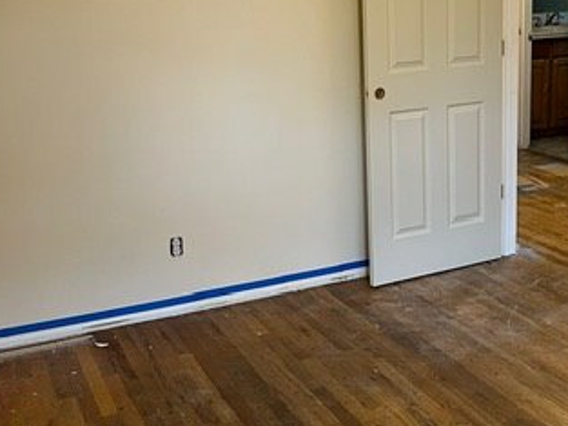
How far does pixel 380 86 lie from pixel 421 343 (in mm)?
1170

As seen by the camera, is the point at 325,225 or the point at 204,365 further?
the point at 325,225

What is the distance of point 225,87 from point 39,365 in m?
1.35

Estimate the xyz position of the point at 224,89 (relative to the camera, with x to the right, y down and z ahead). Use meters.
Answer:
(-0.26, -0.54, 3.69)

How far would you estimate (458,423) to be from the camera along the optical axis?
110 inches

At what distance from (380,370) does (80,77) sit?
167 cm

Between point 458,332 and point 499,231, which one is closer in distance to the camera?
point 458,332

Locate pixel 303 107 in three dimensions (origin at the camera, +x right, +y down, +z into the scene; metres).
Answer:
(0.09, -0.49, 3.85)

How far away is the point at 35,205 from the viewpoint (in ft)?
11.6

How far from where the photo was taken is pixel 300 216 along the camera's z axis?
4.00m

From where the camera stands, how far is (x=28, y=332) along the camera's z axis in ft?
12.0

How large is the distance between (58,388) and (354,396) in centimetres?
110

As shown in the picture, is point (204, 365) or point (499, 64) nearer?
point (204, 365)

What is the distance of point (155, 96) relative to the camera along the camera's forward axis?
11.8ft

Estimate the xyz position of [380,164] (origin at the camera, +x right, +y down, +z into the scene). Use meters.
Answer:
(0.45, -0.23, 3.87)

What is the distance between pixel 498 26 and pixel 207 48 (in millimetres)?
1429

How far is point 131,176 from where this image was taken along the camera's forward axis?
3.65 m

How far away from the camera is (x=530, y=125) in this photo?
22.5 ft

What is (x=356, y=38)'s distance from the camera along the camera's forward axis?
386 centimetres

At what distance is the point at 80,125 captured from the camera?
11.5 feet

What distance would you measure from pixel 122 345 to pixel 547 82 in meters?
4.58
